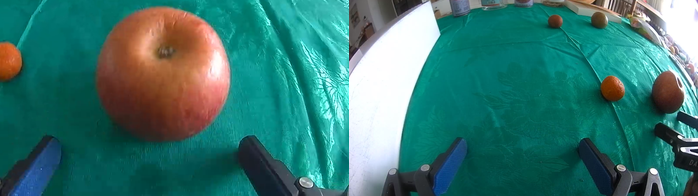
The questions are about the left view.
Side to side, the width of the red apple at <163, 74> is about six centimetres.
In the depth comparison of the red apple at <163, 74> and the orange mandarin at <3, 61>, the closer one is the red apple.
